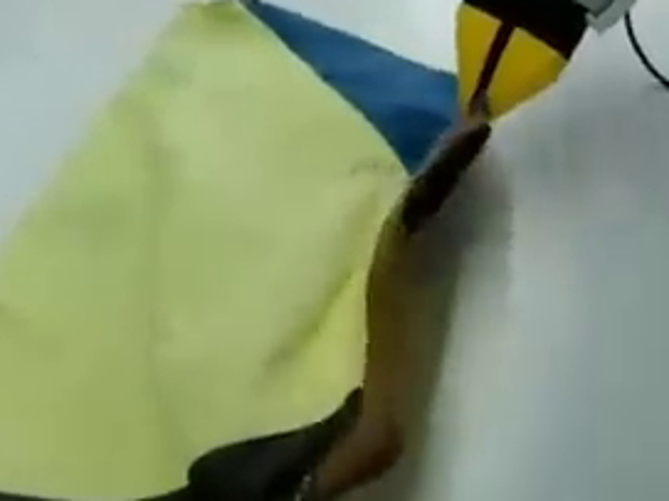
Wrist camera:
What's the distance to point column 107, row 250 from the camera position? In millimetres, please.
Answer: It's roughly 225 millimetres from the lens.
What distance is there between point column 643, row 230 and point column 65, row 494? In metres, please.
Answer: approx 0.260 metres
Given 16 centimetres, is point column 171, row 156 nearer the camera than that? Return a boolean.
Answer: false
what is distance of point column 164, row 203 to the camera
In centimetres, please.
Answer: That's 23.5 centimetres.
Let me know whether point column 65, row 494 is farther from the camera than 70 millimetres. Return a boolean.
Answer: true
